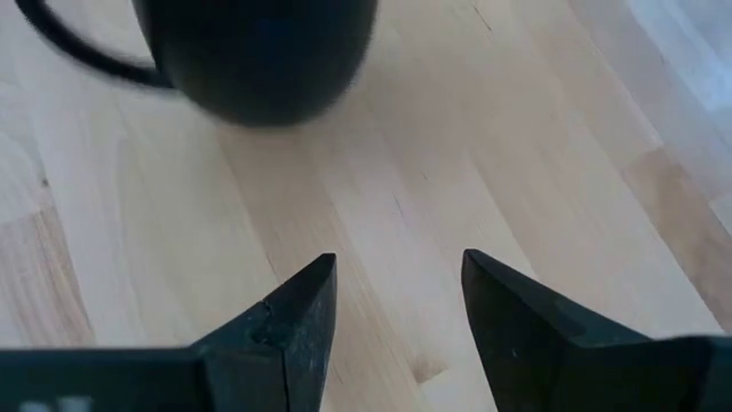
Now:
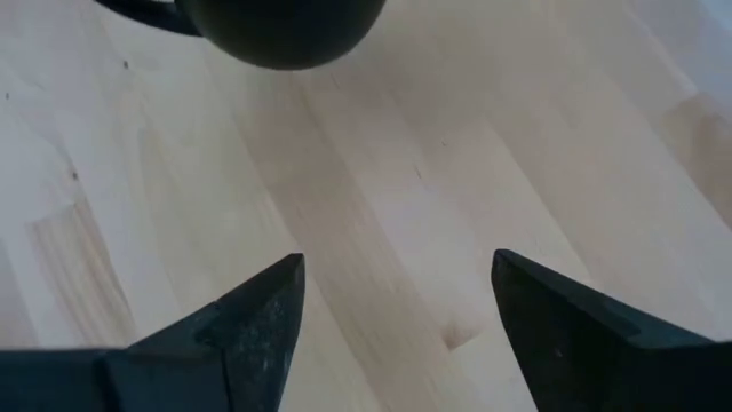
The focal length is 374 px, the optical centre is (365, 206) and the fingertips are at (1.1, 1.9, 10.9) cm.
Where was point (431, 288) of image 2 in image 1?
[403, 319]
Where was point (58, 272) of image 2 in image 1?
[16, 282]
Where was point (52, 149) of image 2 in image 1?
[23, 153]
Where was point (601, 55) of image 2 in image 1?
[576, 102]
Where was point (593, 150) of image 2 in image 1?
[564, 191]
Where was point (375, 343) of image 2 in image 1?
[344, 373]
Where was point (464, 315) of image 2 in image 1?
[434, 347]
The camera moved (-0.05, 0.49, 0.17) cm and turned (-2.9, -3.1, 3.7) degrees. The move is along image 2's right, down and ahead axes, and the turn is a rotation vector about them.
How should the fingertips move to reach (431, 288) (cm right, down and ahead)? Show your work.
Same point in image 1: (403, 319)
Lens distortion: small
With the camera's turn undone = (403, 319) rotated by (2.9, 3.1, -3.7) degrees = (429, 296)
Disparity in y = 296 - 288 = 8 px, too small to triangulate
Estimated depth ≈ 20.7 cm
Right of the camera = (x - centre x) · depth / focal length = (431 - 365) · 20.7 / 374 = 3.7 cm
Down from the camera = (y - centre y) · depth / focal length = (288 - 206) · 20.7 / 374 = 4.5 cm
From the fingertips = (right, down, depth) - fingertips = (3.7, 4.5, 20.7) - (1.1, 1.9, 10.9) = (2.6, 2.6, 9.8) cm
Would closing now pinch that exact spot? no
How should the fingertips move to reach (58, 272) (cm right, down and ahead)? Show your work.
Same point in image 1: (16, 282)
Lens distortion: small
With the camera's turn undone = (16, 282) rotated by (2.9, 3.1, -3.7) degrees = (60, 280)
Disparity in y = 280 - 272 = 8 px, too small to triangulate
Estimated depth ≈ 20.2 cm
Right of the camera ≈ -16.8 cm
Down from the camera ≈ 3.6 cm
From the fingertips = (right, down, depth) - fingertips = (-16.8, 3.6, 20.2) - (1.1, 1.9, 10.9) = (-17.9, 1.7, 9.3) cm
Would closing now pinch that exact spot? no
